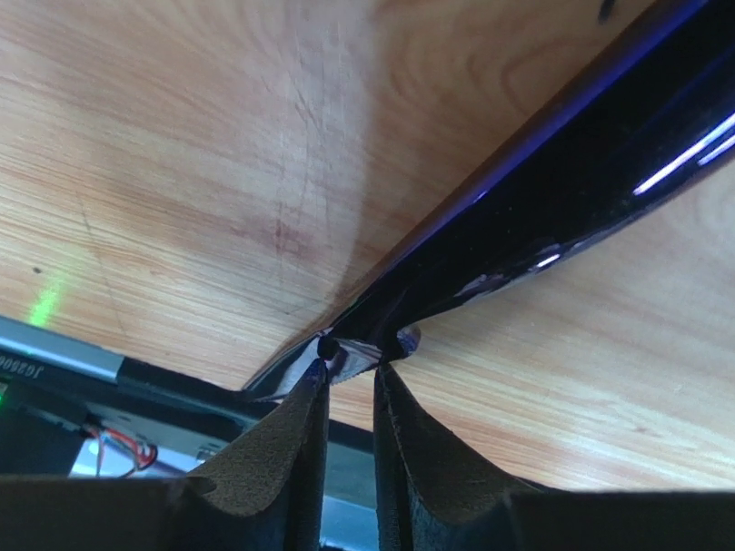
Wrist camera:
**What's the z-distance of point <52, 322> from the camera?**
19.3 cm

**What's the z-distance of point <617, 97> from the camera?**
6.2 cm

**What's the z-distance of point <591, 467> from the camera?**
18.2 cm

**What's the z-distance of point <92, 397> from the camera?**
24.0 cm

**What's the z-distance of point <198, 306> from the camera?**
14.6 cm

